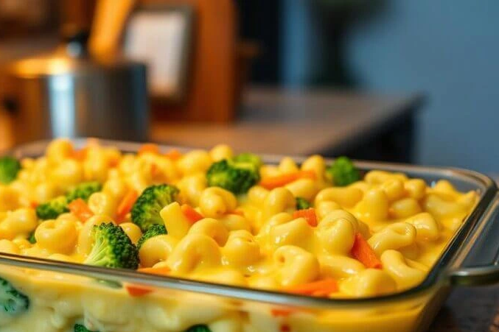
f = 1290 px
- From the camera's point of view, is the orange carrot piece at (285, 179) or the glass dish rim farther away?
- The orange carrot piece
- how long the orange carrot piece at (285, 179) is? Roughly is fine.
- 4 centimetres
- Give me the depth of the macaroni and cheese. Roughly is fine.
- 72 centimetres
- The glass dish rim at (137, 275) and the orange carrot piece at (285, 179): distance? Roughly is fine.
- 22 centimetres
